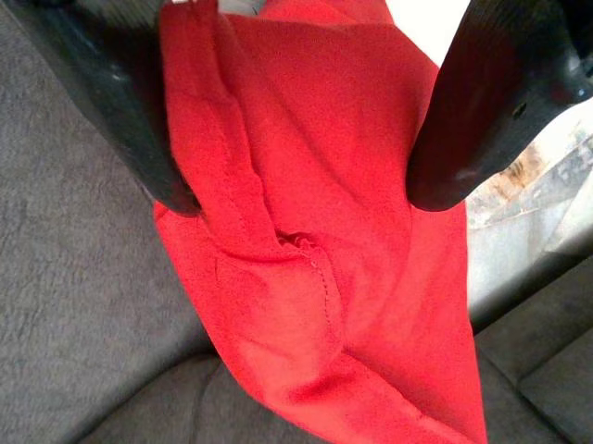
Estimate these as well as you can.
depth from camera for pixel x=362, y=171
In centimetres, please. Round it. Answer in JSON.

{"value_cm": 9}

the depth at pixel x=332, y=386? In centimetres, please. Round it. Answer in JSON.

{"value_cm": 11}

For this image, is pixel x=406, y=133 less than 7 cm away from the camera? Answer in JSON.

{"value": false}

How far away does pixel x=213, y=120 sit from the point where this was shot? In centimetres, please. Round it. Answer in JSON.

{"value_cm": 6}

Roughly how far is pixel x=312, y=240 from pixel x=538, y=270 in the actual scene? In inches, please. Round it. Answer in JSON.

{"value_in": 41}

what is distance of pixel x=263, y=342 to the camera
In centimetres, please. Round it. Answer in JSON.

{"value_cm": 9}

